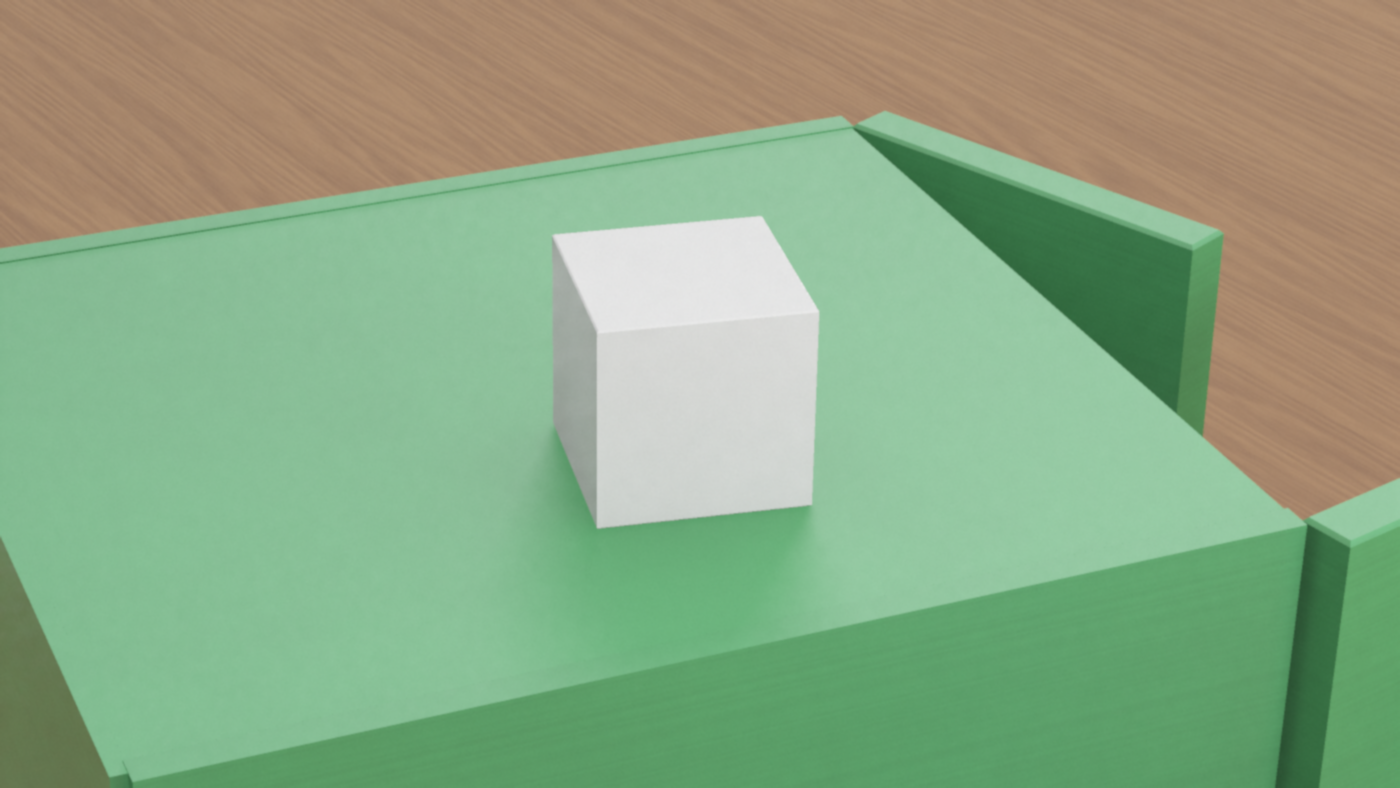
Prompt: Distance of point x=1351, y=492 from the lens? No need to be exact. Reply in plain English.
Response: That's 253 centimetres.

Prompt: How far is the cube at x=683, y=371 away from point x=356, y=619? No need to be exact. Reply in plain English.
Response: That's roughly 9 centimetres.

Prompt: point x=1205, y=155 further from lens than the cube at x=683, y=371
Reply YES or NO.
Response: YES

